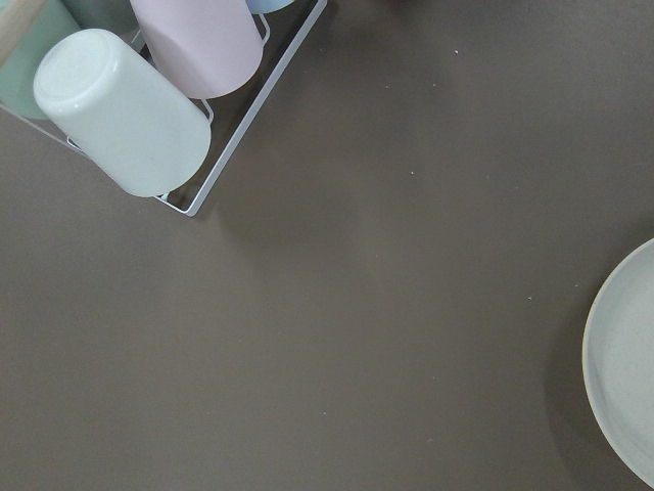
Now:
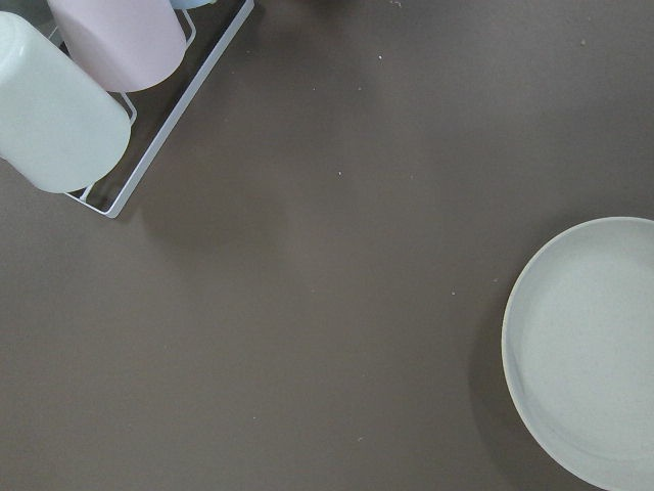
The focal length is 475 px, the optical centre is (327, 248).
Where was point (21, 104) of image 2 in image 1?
[115, 118]
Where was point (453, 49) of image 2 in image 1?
[535, 40]
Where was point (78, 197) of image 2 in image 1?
[160, 197]
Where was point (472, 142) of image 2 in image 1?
[554, 139]
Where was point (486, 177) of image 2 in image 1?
[569, 176]
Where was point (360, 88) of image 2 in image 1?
[434, 84]
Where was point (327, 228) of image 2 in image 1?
[398, 229]
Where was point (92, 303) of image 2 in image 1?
[173, 297]
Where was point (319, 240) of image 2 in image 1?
[390, 241]
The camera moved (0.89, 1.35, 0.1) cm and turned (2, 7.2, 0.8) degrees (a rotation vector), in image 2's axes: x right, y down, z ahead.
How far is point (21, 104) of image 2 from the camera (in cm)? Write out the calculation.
Match in image 1: (115, 118)
Lens distortion: small
Without the rotation = (115, 118) rotated by (-2, -7.2, -0.8) degrees = (39, 131)
Shift in y = 131 - 104 = 27 px
Pixels from centre = 131 - 248 = -117 px
Depth = (focal length · move down - pixels from centre · move ahead) / shift = (475 · 1.35 - (-117) · 0.1) / 27 = (641.25 - (-11.7)) / 27 = 652.95 / 27 = 24.2 cm
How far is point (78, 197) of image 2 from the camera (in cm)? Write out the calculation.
Match in image 1: (160, 197)
Lens distortion: small
Without the rotation = (160, 197) rotated by (-2, -7.2, -0.8) degrees = (89, 214)
Shift in y = 214 - 197 = 17 px
Pixels from centre = 214 - 248 = -34 px
Depth = (focal length · move down - pixels from centre · move ahead) / shift = (475 · 1.35 - (-34) · 0.1) / 17 = (641.25 - (-3.4)) / 17 = 644.65 / 17 = 37.9 cm
